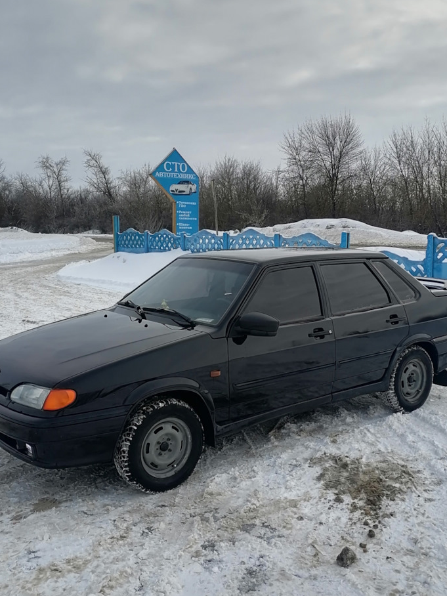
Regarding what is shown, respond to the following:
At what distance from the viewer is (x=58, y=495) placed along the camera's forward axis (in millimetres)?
3563

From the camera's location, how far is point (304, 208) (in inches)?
1817

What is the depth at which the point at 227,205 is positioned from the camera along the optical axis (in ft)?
164

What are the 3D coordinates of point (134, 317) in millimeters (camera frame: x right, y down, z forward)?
(-759, 159, 4336)

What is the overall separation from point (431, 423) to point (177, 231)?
48.9 ft

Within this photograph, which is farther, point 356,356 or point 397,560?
point 356,356

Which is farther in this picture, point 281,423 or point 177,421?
point 281,423

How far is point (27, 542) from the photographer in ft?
10.0

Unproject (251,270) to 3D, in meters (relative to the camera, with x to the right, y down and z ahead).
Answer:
(0.23, -0.24, 4.21)

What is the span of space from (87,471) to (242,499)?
1.23 metres

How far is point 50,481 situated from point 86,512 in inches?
21.2

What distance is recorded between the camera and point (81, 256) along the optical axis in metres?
27.8

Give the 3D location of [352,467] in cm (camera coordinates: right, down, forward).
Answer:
(97, 127, 389)

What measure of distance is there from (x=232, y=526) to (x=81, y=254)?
28.1m

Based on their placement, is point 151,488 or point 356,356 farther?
point 356,356

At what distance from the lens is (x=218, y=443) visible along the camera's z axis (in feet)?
12.7

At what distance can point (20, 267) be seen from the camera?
21.7 m

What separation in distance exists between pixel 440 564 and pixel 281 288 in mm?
2216

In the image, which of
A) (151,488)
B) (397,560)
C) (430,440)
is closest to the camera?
(397,560)

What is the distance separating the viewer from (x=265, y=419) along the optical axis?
4.00 meters

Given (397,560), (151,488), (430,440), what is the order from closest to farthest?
(397,560), (151,488), (430,440)

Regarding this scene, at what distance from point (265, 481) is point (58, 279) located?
560 inches

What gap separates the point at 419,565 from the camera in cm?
279
